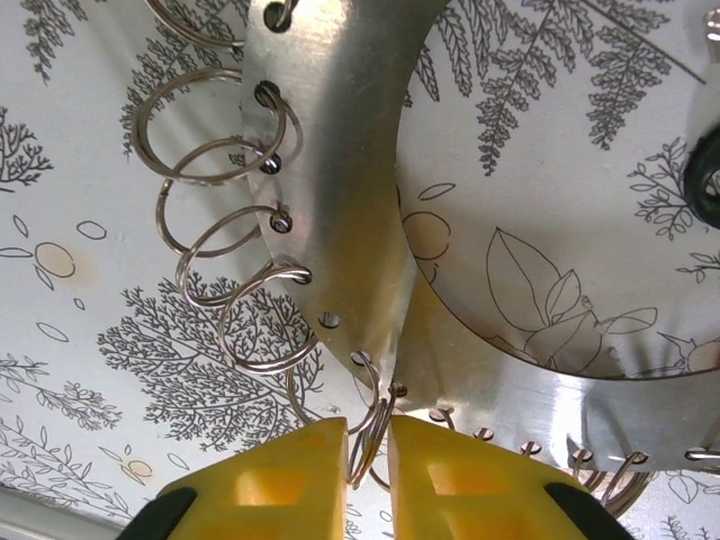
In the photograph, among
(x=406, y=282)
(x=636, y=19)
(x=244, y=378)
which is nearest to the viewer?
(x=636, y=19)

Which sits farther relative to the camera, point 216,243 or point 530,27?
point 216,243

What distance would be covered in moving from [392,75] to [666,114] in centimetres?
4.5

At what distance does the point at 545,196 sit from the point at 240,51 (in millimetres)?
59

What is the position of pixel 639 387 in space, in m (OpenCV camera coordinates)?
(0.061, 0.026, 0.095)

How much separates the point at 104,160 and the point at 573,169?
87 mm

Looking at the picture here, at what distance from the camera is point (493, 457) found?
71 mm

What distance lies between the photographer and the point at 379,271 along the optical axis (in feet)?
0.287

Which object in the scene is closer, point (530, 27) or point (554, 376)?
point (530, 27)

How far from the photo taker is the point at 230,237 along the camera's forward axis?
90mm

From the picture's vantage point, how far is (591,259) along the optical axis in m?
0.084

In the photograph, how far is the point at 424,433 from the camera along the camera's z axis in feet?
0.263

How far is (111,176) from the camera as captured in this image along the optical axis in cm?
8.6

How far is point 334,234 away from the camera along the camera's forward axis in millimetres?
85

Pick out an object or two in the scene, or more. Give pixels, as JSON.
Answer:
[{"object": "thin wire keyring", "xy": [375, 432]}, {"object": "wide flat grey metal ring", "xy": [338, 135]}]

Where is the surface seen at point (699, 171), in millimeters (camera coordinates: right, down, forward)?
(57, -17, 73)

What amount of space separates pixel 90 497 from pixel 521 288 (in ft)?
0.497

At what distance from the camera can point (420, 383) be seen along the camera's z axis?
100 mm
